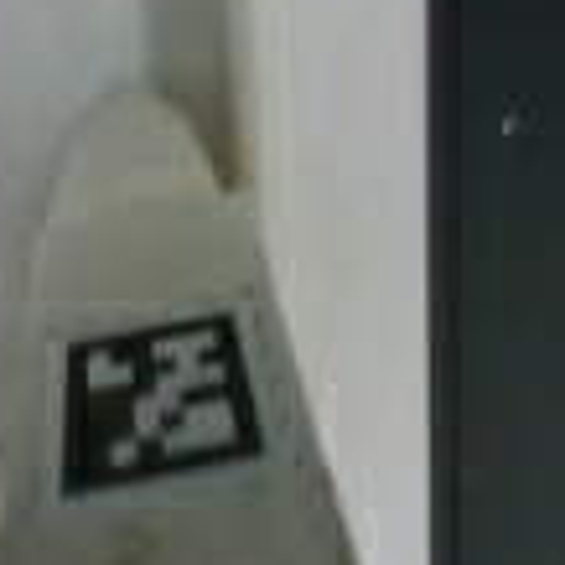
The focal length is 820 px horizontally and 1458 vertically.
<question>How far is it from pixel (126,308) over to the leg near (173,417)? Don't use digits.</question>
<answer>Seventeen millimetres.</answer>
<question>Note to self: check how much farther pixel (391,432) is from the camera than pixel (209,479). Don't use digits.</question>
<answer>Fifty-seven millimetres.</answer>
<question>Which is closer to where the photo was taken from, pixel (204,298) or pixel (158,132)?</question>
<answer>Pixel (204,298).</answer>
